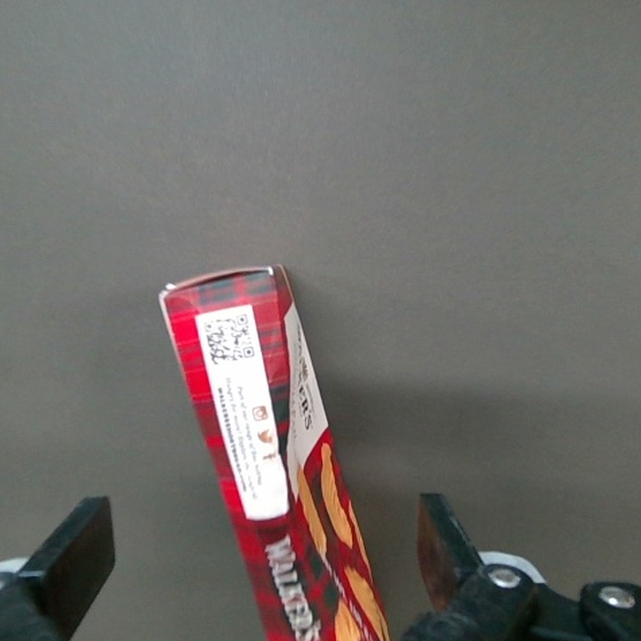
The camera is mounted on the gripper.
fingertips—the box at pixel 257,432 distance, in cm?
Around 2.2 cm, I'd say.
